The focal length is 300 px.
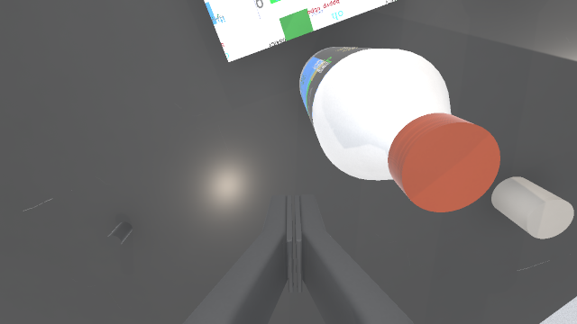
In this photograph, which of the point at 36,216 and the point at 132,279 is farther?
the point at 132,279

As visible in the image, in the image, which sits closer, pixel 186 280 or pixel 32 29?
pixel 32 29

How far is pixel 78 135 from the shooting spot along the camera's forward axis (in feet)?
1.00

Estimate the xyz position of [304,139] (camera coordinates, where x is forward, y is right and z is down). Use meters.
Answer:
(0.313, 0.017, -0.023)

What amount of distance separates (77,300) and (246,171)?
0.29 m

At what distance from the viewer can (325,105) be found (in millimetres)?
144

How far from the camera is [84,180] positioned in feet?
1.06

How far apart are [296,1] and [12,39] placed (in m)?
0.26

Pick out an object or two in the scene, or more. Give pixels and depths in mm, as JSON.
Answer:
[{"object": "cylinder", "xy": [532, 207], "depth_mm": 291}, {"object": "bottle", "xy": [380, 109], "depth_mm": 117}]

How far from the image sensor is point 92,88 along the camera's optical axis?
289 mm

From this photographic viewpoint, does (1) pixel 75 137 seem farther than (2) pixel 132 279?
No

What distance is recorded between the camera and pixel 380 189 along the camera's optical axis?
13.24 inches

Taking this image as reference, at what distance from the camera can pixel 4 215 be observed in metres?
0.34

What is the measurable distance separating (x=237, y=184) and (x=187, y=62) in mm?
135

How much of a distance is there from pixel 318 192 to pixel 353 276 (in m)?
0.26

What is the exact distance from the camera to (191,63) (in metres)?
0.28

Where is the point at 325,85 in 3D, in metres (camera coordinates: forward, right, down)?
(0.150, 0.018, -0.038)

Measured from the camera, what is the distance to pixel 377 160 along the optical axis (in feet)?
0.39
